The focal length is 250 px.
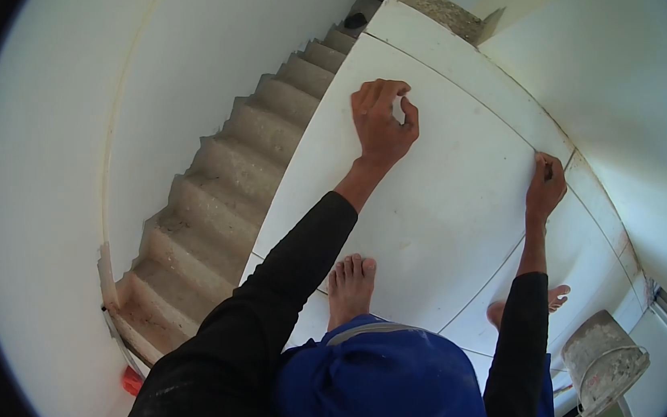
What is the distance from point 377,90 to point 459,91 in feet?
0.540

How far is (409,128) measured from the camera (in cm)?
32.7

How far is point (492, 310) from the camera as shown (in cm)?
46.0

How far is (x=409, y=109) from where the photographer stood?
330 mm

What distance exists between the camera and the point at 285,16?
4.861 ft

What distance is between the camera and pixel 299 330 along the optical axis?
52.6 centimetres

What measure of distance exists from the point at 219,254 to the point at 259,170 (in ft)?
1.886

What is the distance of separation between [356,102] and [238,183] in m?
1.279

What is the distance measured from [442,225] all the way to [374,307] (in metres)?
0.249

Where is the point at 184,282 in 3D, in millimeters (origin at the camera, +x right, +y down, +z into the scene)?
(-926, 461, 1287)

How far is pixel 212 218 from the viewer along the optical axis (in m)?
1.362

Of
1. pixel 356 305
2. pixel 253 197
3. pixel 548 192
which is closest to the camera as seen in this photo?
pixel 548 192

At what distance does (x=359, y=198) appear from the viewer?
35.7 cm

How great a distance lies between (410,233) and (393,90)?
268mm

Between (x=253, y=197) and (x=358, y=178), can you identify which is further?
(x=253, y=197)

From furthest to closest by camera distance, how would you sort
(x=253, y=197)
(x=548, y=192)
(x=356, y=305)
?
(x=253, y=197) > (x=356, y=305) > (x=548, y=192)

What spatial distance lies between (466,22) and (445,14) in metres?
0.045

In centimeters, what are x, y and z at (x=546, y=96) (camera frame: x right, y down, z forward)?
(40.2, -21.1, 30.1)

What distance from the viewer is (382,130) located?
32.1 centimetres

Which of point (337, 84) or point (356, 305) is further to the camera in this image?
point (356, 305)

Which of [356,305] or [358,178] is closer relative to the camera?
[358,178]

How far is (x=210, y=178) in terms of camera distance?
1.413 metres

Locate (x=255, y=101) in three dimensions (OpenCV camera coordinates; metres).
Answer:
(-0.575, -0.766, 1.621)
